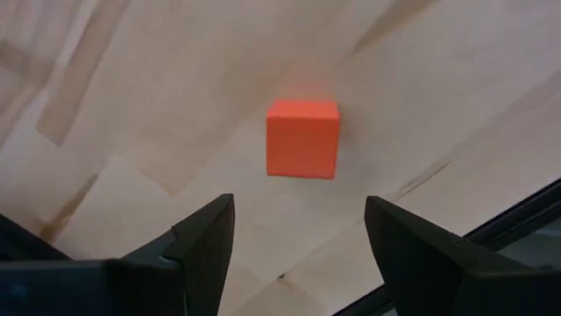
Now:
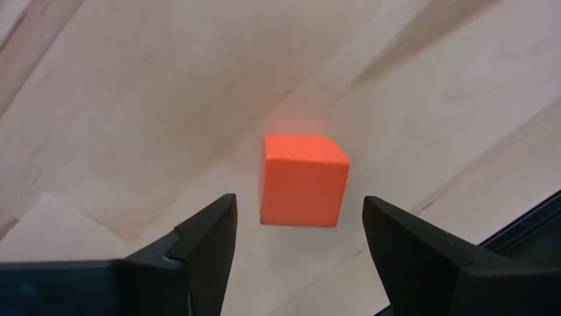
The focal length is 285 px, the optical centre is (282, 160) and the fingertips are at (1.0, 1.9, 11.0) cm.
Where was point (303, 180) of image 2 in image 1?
[299, 135]
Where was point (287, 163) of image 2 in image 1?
[284, 120]
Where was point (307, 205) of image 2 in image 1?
[304, 158]
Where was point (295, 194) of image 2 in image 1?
[293, 147]
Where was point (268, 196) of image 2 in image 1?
[270, 148]
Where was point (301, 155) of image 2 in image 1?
[297, 114]
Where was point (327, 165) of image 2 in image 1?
[319, 121]
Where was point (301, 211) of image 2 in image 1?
[299, 163]
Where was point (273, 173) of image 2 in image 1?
[272, 128]
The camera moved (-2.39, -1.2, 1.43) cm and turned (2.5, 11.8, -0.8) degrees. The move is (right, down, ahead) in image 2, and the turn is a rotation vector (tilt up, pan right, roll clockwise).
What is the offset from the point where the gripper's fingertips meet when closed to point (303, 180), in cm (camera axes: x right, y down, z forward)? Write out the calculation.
In image 1: (299, 135)
Lens distortion: small
With the camera's turn undone = (299, 135) rotated by (-2.5, -11.8, 0.8) degrees = (240, 147)
Disparity in x = 240 - 303 = -63 px
Pixels from centre = 240 - 282 = -42 px
Depth = (focal length × move right - pixels from centre × move ahead) / disparity = (285 × (-2.39) - (-42) × 1.43) / (-63) = (-681.15 - (-60.06)) / (-63) = -621.09 / (-63) = 9.9 cm
Right of the camera = (x - centre x) × depth / focal length = (303 - 282) × 9.9 / 285 = 0.7 cm
Down from the camera = (y - centre y) × depth / focal length = (180 - 160) × 9.9 / 285 = 0.7 cm
From the fingertips = (right, down, depth) - fingertips = (0.7, 0.7, 9.9) - (1.0, 1.9, 11.0) = (-0.3, -1.2, -1.1) cm
Would closing now pinch that exact spot? maybe
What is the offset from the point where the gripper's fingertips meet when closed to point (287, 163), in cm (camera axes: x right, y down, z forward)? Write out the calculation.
In image 1: (284, 120)
Lens distortion: small
With the camera's turn undone = (284, 120) rotated by (-2.5, -11.8, 0.8) degrees = (225, 132)
Disparity in x = 225 - 287 = -62 px
Pixels from centre = 225 - 282 = -57 px
Depth = (focal length × move right - pixels from centre × move ahead) / disparity = (285 × (-2.39) - (-57) × 1.43) / (-62) = (-681.15 - (-81.51)) / (-62) = -599.64 / (-62) = 9.7 cm
Right of the camera = (x - centre x) × depth / focal length = (287 - 282) × 9.7 / 285 = 0.2 cm
Down from the camera = (y - centre y) × depth / focal length = (163 - 160) × 9.7 / 285 = 0.1 cm
From the fingertips = (right, down, depth) - fingertips = (0.2, 0.1, 9.7) - (1.0, 1.9, 11.0) = (-0.8, -1.8, -1.3) cm
Would closing now pinch that exact spot? no
